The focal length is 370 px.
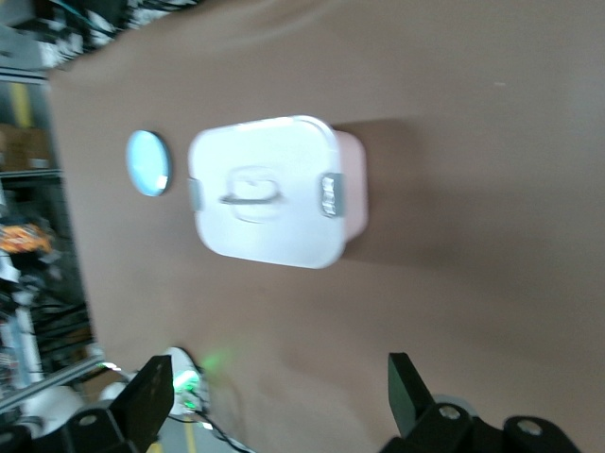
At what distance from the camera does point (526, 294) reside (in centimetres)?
54.5

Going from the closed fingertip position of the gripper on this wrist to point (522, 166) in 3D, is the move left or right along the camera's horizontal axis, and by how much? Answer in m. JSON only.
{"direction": "right", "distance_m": 0.320}

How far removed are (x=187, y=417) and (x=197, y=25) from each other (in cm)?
113.0

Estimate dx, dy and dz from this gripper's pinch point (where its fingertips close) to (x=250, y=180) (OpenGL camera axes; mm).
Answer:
(-81, 141, -463)

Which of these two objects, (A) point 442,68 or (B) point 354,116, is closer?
(A) point 442,68

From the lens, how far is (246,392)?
3.305ft

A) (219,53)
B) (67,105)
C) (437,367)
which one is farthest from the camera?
(67,105)

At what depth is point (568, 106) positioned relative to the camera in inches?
18.62

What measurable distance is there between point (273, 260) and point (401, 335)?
0.280 m

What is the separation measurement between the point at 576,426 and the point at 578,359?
4.26 inches

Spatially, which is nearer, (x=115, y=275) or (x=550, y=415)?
(x=550, y=415)

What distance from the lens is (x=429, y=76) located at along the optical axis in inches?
22.35

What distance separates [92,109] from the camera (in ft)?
3.997

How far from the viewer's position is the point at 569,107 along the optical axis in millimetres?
472

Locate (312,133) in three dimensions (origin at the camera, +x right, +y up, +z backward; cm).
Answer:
(1.1, 13.8, -53.5)

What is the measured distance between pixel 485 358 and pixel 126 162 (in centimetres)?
110.8

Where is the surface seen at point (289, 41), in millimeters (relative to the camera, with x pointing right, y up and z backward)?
(-29, 361, -705)

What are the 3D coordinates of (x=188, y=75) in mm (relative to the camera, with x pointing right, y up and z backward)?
(-287, 378, -897)

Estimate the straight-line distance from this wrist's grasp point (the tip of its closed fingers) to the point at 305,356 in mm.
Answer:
721

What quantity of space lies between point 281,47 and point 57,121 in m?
1.134

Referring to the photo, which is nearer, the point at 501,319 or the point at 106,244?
the point at 501,319

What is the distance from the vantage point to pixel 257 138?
599 millimetres

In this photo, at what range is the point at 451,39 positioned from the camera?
53.9 cm

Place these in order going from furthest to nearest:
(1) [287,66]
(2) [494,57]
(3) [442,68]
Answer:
(1) [287,66] > (3) [442,68] > (2) [494,57]

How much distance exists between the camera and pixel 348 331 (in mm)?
757

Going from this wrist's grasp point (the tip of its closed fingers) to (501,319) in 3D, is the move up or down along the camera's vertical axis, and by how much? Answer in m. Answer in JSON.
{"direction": "down", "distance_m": 0.085}

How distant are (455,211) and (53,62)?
1.457 m
